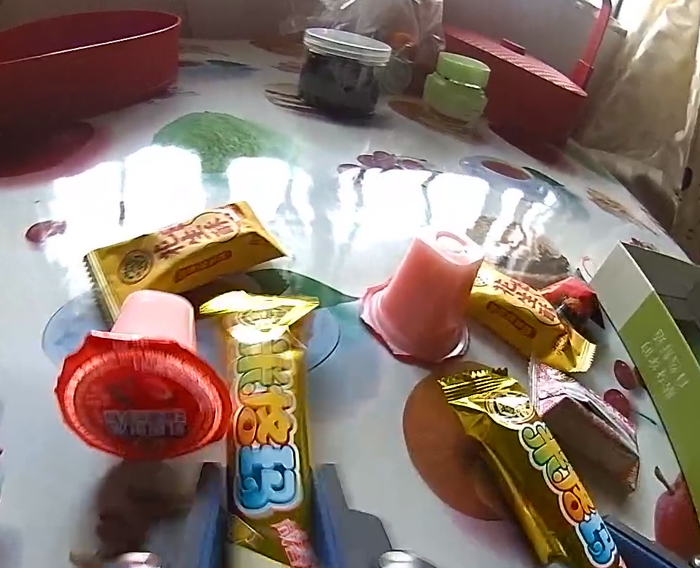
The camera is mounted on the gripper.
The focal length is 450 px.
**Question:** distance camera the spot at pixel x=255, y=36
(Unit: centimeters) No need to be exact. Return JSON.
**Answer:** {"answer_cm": 51}

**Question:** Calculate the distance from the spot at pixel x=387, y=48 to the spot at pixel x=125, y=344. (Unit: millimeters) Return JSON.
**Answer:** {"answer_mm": 331}

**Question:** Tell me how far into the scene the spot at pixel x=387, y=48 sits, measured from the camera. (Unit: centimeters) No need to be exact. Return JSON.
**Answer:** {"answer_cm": 33}

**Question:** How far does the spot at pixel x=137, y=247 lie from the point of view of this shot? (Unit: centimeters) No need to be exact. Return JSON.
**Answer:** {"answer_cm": 16}

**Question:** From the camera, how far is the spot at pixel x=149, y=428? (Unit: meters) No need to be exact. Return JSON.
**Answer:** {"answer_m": 0.11}

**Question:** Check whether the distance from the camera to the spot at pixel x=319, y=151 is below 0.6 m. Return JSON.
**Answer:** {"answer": true}

